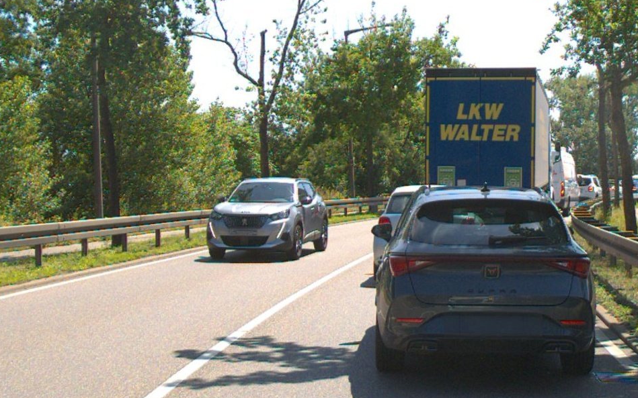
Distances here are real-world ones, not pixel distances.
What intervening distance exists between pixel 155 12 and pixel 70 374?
54.9 feet

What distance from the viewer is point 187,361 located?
30.3 ft

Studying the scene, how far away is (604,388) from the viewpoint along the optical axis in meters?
7.80

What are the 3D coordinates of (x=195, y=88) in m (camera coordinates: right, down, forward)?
(-4.47, -3.83, 39.81)

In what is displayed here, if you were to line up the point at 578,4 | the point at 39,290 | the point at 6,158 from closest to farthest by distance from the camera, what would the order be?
the point at 39,290 < the point at 578,4 < the point at 6,158

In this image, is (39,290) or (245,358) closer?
(245,358)

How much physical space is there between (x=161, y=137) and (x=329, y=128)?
1219 cm

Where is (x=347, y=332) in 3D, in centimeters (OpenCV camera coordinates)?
(29, 129, 1099)

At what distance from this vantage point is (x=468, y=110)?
986 inches

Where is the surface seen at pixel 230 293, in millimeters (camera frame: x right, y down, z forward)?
(-1181, 1214, 14772)

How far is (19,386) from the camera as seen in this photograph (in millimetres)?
8171

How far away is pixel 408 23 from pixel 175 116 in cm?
1297

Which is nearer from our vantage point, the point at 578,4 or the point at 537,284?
the point at 537,284

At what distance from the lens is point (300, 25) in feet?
115

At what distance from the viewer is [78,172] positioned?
43429 mm

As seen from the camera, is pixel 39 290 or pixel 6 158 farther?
pixel 6 158

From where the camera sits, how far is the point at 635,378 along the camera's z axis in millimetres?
8333

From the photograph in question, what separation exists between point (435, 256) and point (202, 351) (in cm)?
284

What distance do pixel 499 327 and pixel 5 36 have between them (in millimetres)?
46951

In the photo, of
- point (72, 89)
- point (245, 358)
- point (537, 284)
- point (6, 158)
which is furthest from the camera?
point (72, 89)

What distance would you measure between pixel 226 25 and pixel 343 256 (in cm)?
1358

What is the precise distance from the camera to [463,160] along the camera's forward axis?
2509 cm

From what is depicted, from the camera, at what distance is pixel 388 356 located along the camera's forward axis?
808 centimetres
